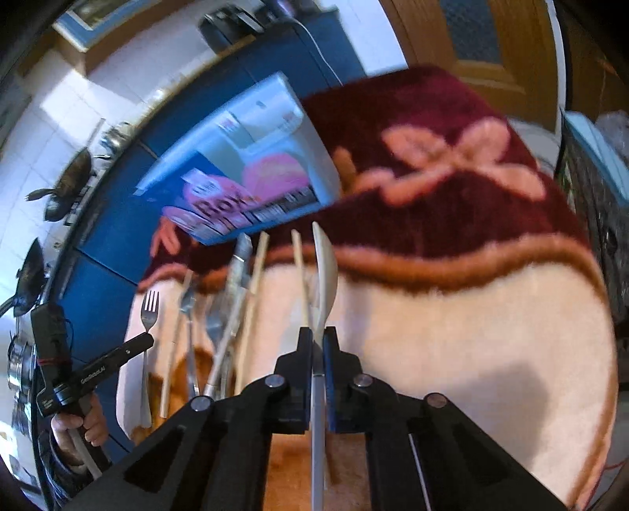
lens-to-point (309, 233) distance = 0.204 m
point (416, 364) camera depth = 0.121 m
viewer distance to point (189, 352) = 0.198 m
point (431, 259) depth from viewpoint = 0.144 m
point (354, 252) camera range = 0.174 m
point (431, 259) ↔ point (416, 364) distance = 0.068 m
